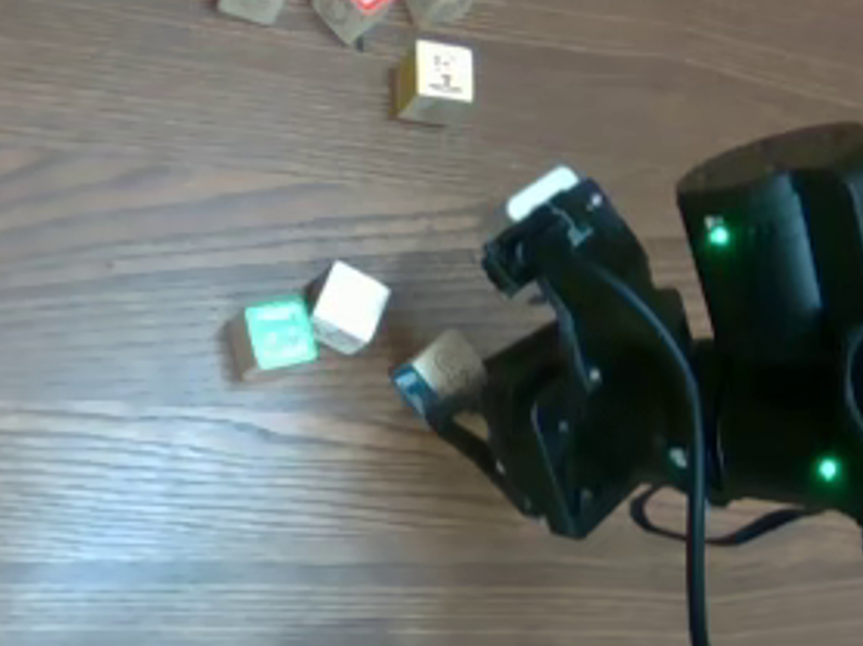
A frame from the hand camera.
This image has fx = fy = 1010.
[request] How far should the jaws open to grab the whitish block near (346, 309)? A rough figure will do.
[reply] 35 mm.
